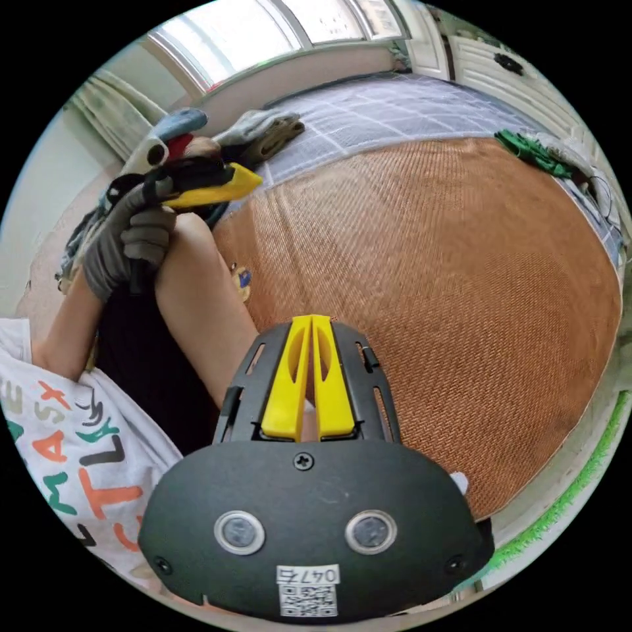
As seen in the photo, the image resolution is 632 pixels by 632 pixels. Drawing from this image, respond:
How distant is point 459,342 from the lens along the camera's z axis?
0.213 metres

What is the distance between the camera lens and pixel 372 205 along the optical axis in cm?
31.8

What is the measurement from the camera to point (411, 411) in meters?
0.209

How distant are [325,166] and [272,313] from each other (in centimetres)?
42.8

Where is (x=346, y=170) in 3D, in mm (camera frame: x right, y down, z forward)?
(73, -371, 370)

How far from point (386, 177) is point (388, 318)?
334mm

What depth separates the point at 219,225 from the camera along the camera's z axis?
460mm

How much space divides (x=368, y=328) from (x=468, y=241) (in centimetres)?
24.5

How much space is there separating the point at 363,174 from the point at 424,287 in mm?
317

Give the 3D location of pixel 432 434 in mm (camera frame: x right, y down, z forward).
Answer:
(155, 155, 189)

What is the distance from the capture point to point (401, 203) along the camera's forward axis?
301 millimetres

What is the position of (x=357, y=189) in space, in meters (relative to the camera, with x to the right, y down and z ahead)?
(0.089, -0.285, 0.340)

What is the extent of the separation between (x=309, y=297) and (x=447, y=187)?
38.9cm

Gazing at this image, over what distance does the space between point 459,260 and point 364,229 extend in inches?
6.91

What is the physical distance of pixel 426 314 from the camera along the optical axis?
0.239 meters

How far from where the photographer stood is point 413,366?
22.7cm

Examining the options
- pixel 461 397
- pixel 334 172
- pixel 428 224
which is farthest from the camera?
pixel 334 172

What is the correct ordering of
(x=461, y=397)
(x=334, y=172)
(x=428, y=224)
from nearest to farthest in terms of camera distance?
(x=461, y=397) → (x=428, y=224) → (x=334, y=172)

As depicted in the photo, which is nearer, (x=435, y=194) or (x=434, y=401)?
(x=434, y=401)

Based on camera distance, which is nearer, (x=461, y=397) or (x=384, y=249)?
(x=461, y=397)

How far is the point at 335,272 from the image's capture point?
30.2 cm

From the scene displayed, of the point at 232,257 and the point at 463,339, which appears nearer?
the point at 463,339

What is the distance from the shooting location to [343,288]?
290 mm
